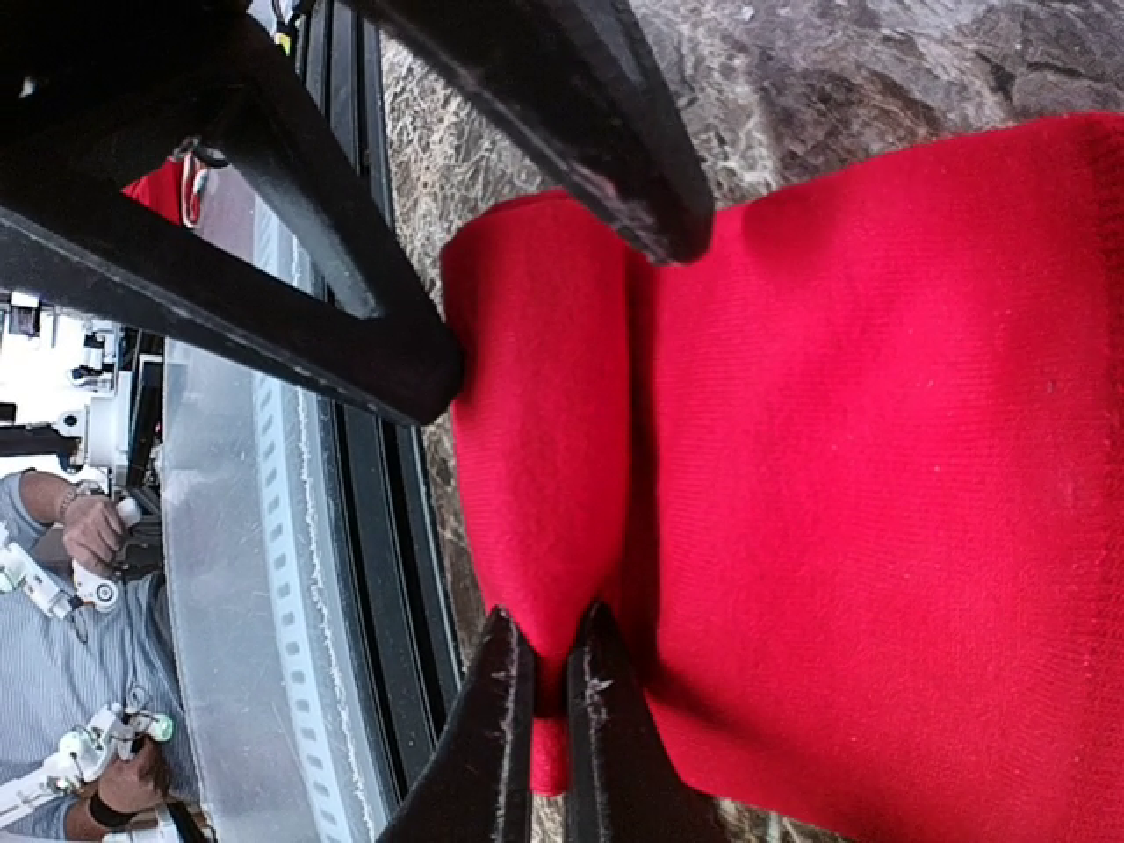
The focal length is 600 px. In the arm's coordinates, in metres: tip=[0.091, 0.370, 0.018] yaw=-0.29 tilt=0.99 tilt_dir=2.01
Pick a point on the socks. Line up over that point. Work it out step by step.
Socks: pixel (536, 439)
Where the gripper would land: (596, 625)
Error right in the image ≈ 0.004 m
Error up in the image ≈ 0.028 m
Image right, in the arm's axes = (cos(yaw), sin(yaw)) = (cos(-0.29), sin(-0.29)) = (0.958, -0.286)
Image up, in the arm's axes = (-sin(yaw), cos(yaw)) = (0.286, 0.958)
Move = error right · image right + error up · image up = 0.004 · (0.958, -0.286) + 0.028 · (0.286, 0.958) = (0.012, 0.026) m
Target = tip + move = (0.091, 0.370) + (0.012, 0.026) = (0.103, 0.396) m
Length of the move = √(0.012² + 0.026²) = 0.029 m
Lined up before moving (within 0.02 m)? 0.029 ≥ 0.02, so no
